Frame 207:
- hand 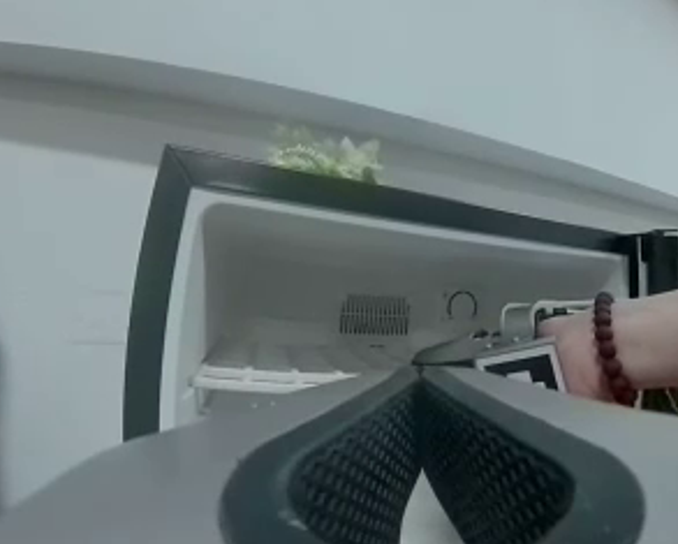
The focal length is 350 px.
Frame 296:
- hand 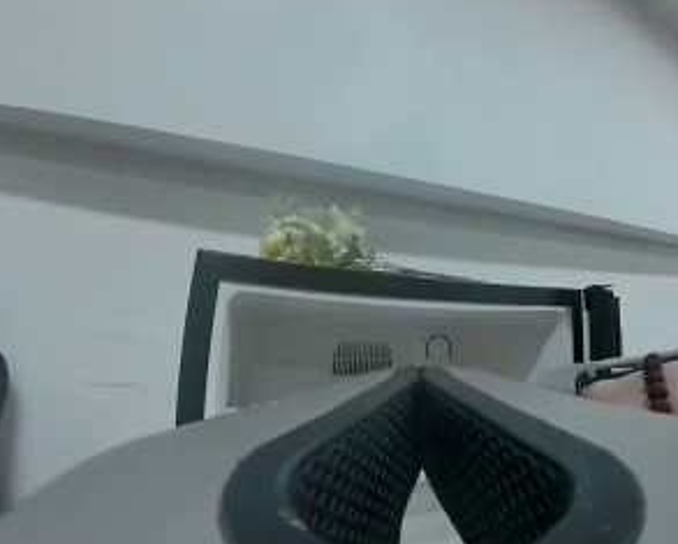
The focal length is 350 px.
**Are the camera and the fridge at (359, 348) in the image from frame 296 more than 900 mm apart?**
No

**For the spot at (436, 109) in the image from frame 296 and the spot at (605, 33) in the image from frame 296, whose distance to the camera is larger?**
spot at (605, 33) in the image from frame 296

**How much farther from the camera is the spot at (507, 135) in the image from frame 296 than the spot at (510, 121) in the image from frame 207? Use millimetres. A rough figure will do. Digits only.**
148

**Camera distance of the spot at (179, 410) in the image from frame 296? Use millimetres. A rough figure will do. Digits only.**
248

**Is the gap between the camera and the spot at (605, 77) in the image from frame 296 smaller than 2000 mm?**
Yes

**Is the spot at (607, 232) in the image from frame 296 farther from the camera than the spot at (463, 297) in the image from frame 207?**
Yes

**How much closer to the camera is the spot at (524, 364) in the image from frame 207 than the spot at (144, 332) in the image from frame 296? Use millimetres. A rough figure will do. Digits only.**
531

